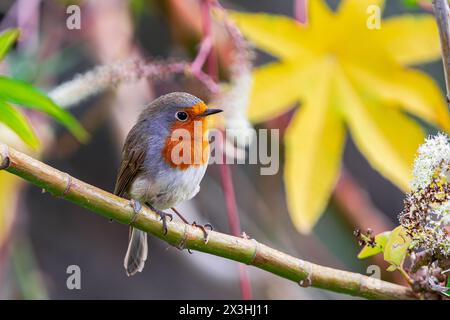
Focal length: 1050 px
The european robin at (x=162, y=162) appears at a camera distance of 71.6 cm.
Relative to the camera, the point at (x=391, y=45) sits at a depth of 78.8 cm.
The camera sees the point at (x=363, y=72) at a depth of 79.5 cm.
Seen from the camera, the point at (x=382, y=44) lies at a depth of 78.6 cm.
